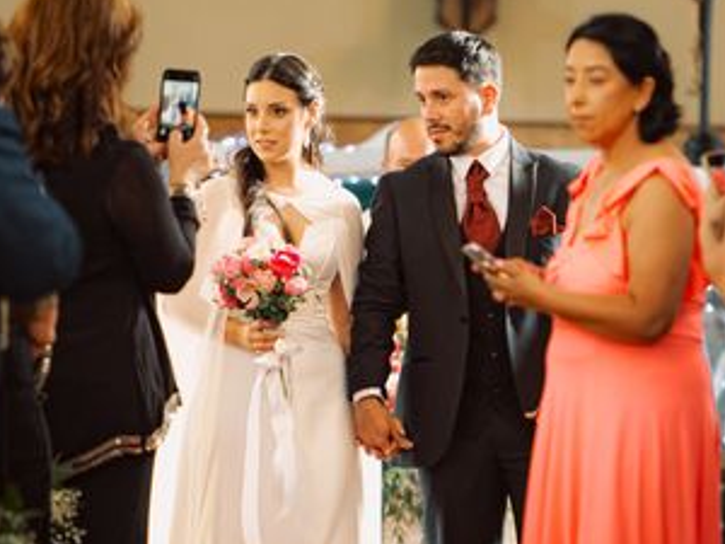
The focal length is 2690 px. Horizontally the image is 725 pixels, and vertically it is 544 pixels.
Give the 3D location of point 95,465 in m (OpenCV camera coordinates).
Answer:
(-0.56, 0.40, 5.58)

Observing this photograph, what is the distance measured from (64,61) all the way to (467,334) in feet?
4.49

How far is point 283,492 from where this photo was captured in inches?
262

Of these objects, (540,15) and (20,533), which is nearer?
(20,533)

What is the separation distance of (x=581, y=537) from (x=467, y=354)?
110 cm

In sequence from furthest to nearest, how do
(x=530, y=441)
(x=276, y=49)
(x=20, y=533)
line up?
(x=276, y=49)
(x=530, y=441)
(x=20, y=533)

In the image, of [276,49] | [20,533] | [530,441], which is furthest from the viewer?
[276,49]

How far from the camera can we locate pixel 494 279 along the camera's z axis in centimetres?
545

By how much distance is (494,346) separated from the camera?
21.1ft

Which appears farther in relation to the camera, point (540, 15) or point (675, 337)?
point (540, 15)

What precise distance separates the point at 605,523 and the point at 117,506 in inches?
40.5

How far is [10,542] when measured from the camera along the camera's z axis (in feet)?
15.7

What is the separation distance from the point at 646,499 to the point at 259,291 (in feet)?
4.87

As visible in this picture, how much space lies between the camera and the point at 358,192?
888 cm

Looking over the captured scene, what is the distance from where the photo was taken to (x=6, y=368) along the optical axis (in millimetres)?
5062

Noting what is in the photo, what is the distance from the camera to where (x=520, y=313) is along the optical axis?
642 cm

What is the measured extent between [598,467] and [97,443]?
104 cm

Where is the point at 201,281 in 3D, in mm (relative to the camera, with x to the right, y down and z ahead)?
(-409, 25, 6854)

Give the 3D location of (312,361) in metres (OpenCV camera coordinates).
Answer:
(-0.12, 0.22, 6.72)

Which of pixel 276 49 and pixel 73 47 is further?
pixel 276 49

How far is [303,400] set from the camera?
6.71 m

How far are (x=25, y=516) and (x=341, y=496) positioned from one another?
6.06 feet

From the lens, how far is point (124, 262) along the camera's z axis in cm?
562
